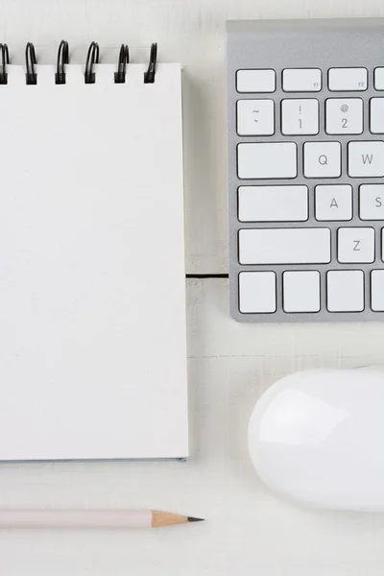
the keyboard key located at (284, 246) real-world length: 39 mm.
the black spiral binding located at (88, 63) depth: 407 mm.
